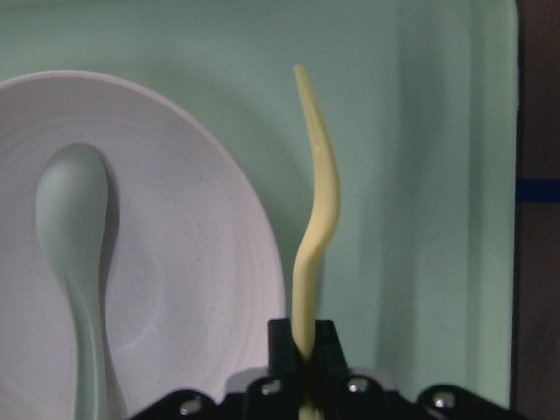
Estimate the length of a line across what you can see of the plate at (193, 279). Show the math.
Physical size ≈ 14.6 cm
Edge pixels: (116, 78), (116, 383)
Apparent size = 383 - 78 = 305 px
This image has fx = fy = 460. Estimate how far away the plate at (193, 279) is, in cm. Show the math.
Distance from the camera = focal length × physical size / apparent size = 460 × 14.6 / 305 = 22.0 cm
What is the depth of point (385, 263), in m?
0.20
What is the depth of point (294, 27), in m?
0.21
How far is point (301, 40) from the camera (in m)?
0.21
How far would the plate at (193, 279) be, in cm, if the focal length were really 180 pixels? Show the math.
Distance from the camera = focal length × physical size / apparent size = 180 × 14.6 / 305 = 8.6 cm
